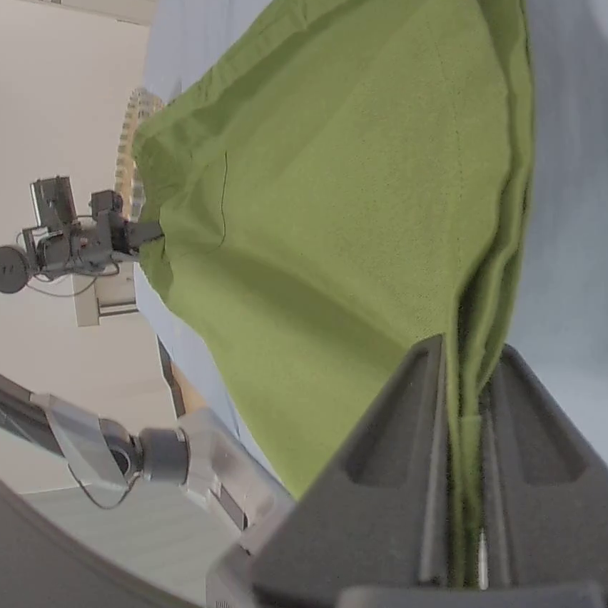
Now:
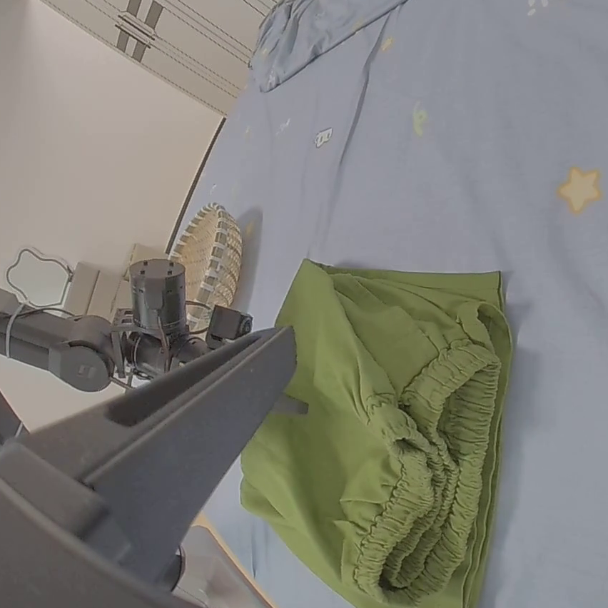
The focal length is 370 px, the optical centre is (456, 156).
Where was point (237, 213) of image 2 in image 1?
[165, 92]
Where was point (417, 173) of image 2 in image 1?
out of view
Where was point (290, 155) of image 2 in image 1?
[196, 16]
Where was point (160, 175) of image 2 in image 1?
[118, 111]
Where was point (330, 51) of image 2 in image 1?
out of view
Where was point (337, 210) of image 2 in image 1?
[231, 40]
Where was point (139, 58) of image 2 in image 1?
out of view
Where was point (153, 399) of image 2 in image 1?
on the gripper
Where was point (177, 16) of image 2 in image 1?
out of view
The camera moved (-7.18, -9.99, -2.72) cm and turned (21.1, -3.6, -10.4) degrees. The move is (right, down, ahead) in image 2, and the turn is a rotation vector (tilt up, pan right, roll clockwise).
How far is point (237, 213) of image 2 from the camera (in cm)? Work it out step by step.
Match in image 1: (165, 92)
Lens distortion: too large to triangulate
Depth ≈ 70.1 cm
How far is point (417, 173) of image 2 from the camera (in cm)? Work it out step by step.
Match in image 1: out of view, so can't triangulate
Depth ≈ 39.4 cm
